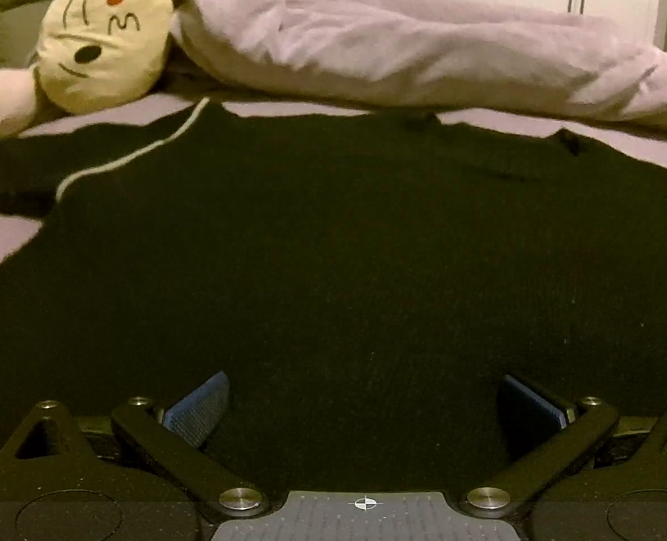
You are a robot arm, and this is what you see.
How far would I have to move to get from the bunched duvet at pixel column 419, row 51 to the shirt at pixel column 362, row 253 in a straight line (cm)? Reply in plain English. The bunched duvet at pixel column 419, row 51 and the shirt at pixel column 362, row 253 sit about 38.1 cm from each other.
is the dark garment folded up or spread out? it's spread out flat.
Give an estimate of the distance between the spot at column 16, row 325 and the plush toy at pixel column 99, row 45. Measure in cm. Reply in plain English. The distance of the spot at column 16, row 325 from the plush toy at pixel column 99, row 45 is about 60.9 cm.
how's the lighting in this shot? it's pretty dim with a warm, yellowish tint, so the dark areas lose a lot of detail.
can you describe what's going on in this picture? a black two-fingered gripper is held over a dark garment laid out on a pinkish-purple bed. behind it there's a bunched-up mauve cover and a yellow plush toy with a face in the top left.
